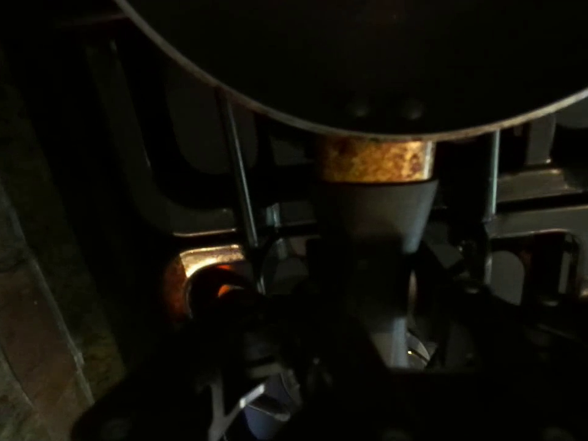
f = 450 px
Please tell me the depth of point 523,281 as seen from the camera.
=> 0.251 meters
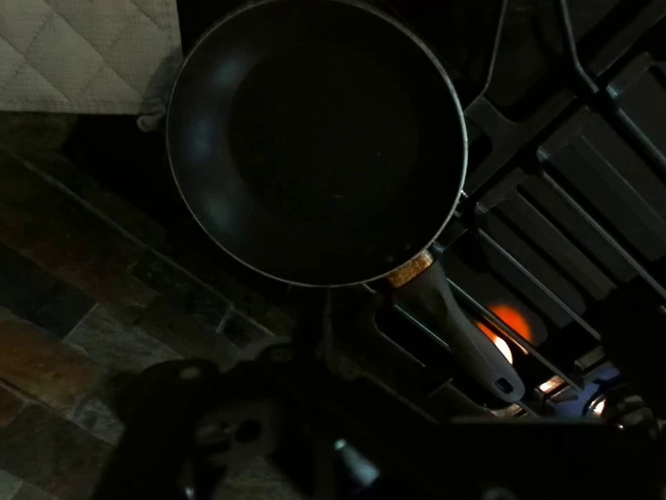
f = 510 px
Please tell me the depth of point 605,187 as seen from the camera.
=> 0.399 meters
